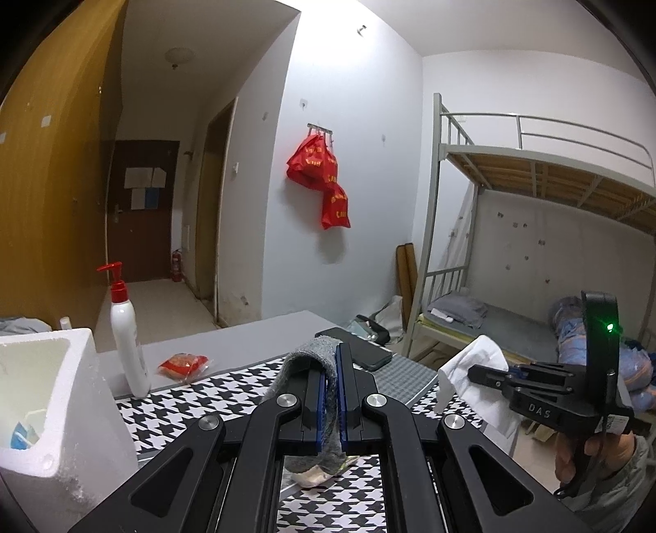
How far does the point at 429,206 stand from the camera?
1.279m

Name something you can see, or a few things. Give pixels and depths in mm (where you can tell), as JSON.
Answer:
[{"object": "grey sock", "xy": [324, 347]}, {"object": "white cloth", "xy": [483, 351], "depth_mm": 220}, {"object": "white foam box", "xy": [45, 406]}]

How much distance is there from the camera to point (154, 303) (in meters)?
2.328

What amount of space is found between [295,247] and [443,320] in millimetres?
1000

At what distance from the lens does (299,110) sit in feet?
4.064

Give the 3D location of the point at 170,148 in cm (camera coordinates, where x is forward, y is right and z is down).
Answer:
(268.3, -227.5, -196.3)

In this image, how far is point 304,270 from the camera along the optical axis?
5.280ft

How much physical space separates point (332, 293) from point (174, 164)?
9.966ft

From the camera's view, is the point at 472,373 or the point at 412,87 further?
the point at 412,87

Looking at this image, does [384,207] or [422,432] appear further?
[384,207]

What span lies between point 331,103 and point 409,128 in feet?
3.262

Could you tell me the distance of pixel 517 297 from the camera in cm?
170.3

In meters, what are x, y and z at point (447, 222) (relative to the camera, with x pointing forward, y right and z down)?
(2.131, 1.098, -0.590)

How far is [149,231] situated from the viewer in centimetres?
285.9

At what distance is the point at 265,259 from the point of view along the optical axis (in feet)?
4.586

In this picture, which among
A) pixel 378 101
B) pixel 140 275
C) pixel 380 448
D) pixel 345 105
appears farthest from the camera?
pixel 140 275

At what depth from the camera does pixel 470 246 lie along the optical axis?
197.9cm

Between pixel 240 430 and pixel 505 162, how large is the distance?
5.402 feet
